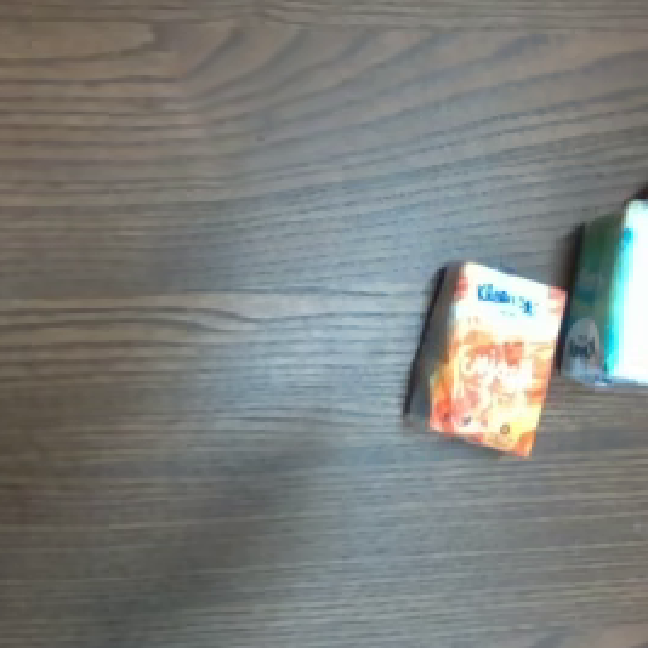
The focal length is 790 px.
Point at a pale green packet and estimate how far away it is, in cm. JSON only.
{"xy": [620, 319], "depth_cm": 32.4}
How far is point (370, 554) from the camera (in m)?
0.351
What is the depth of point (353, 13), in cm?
36.7
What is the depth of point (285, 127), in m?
0.358
